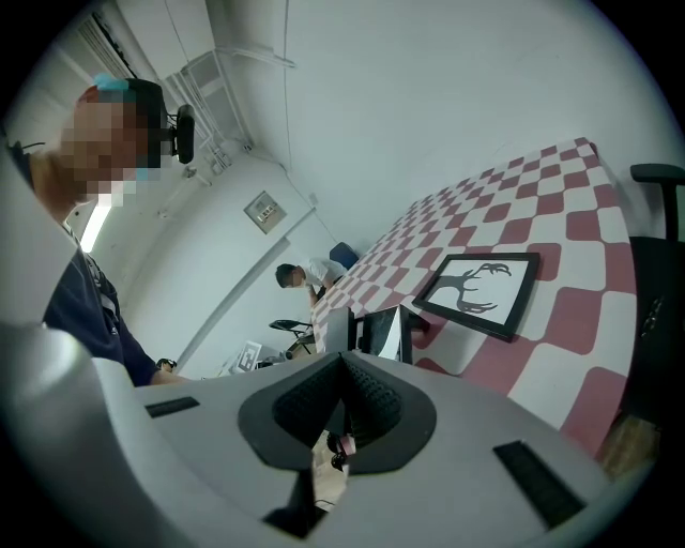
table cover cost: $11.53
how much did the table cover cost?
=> it cost $11.53
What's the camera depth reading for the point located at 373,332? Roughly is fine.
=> 22 centimetres.
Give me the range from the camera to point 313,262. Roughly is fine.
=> 160 centimetres.
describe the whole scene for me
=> the view is a tilted, wide-angle look at a room with white walls, with a grey and black gripper filling the bottom. a table with a checkered cloth holds a black-framed picture of a dark branching shape. someone with a blurred face and a device on their head is on the left, and another person in a white top is further back.
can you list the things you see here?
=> a checkered tablecloth, framed pictures, a gripper, chairs and a couple of people.
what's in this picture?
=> a tilted fisheye view over a gripper shows a table with a red and white checkered cloth, a framed picture on it, and people in a white-walled room.
